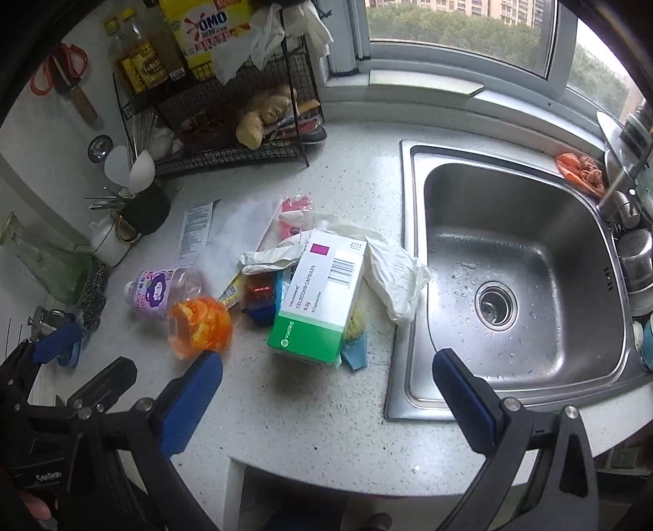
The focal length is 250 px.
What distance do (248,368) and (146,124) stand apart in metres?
0.392

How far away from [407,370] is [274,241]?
221mm

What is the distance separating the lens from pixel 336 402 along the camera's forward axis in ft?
0.727

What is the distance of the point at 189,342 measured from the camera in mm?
209

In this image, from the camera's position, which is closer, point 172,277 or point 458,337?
point 172,277

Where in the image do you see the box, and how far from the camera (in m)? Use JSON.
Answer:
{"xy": [322, 302], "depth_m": 0.204}

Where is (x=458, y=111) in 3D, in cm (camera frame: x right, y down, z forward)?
(23.7, -30.9, 33.5)

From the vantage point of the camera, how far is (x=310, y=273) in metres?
0.219

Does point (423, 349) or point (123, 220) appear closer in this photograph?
point (423, 349)

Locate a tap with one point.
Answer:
(620,191)

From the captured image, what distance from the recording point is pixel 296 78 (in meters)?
0.329

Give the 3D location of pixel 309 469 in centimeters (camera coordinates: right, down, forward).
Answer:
(-2.1, 19.0, 19.3)

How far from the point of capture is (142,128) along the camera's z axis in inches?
9.74

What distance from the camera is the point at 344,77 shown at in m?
0.366

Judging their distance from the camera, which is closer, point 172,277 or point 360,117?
point 172,277

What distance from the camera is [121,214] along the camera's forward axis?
0.990ft

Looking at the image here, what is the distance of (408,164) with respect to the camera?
0.335m

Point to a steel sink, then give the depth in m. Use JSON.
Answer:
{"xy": [518, 281], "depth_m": 0.428}

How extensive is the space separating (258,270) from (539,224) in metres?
0.557

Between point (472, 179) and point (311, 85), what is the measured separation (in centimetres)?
33.2
